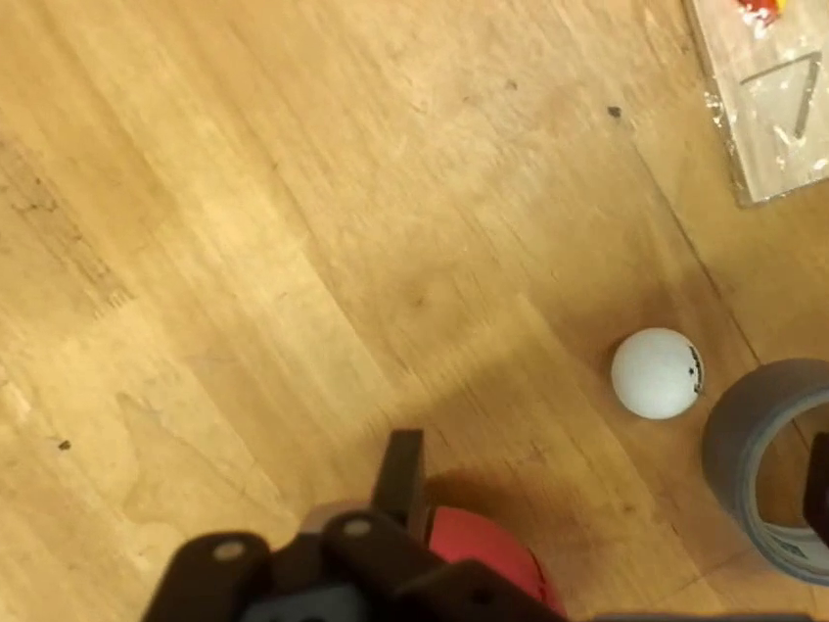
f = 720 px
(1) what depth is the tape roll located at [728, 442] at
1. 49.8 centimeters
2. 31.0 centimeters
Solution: 2
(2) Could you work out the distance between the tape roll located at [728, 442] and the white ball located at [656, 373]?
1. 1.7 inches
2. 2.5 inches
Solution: 1
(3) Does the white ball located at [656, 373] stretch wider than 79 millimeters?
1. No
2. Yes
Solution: 1
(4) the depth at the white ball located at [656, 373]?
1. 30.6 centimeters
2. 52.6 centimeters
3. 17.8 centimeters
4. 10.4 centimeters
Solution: 1
